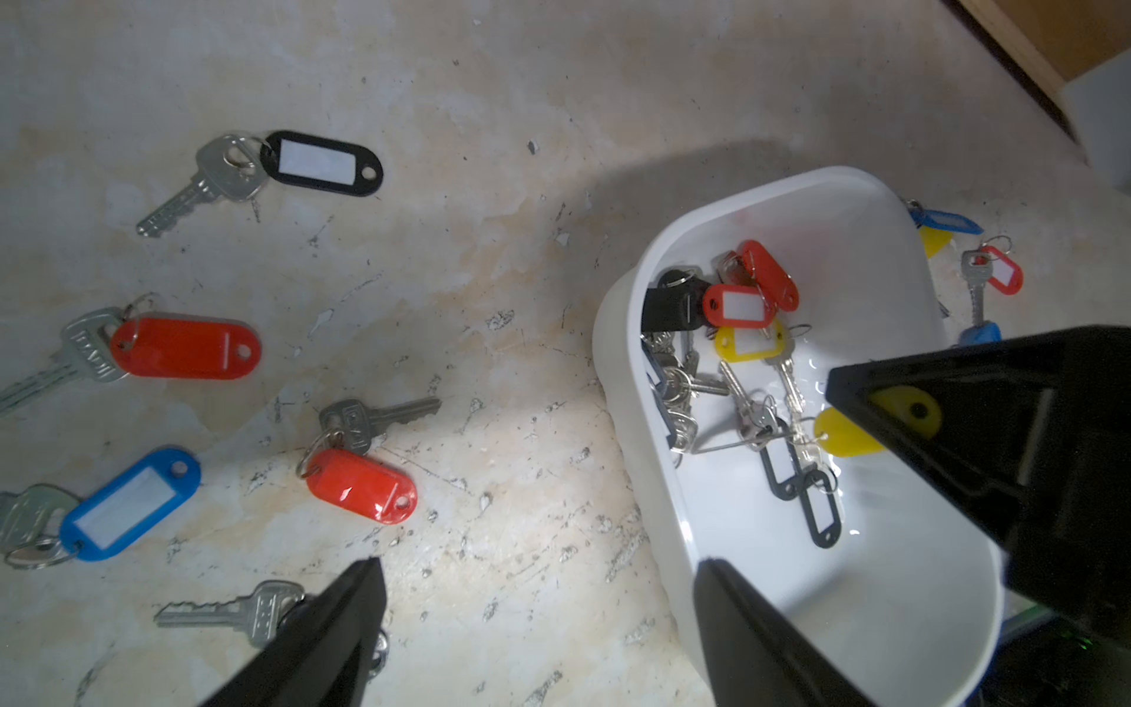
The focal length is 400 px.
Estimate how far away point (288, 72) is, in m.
0.175
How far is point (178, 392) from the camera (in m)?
0.161
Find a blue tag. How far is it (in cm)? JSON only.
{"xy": [112, 519], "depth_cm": 15.2}
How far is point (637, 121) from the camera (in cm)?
22.1
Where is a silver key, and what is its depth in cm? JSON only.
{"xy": [230, 175], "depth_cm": 16.8}
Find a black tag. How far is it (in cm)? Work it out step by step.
Position in the image: (331, 165)
Edges: (316, 188), (327, 138)
Size in the image = sqrt((327 - 316)^2 + (188 - 138)^2) = 51 px
True size: about 2.2 cm
Distance = focal length * true size / size in the image = 400 * 2.2 / 51 = 17.3 cm
